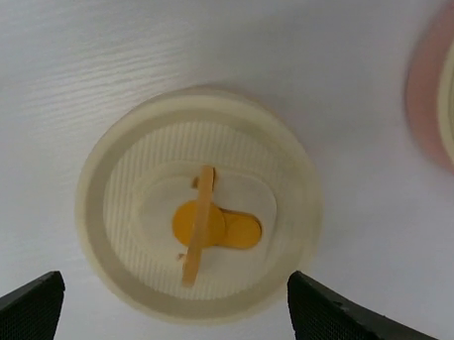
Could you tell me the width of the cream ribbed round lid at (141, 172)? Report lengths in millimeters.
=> 114 mm
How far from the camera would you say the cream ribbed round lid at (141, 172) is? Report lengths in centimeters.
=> 17.7 cm
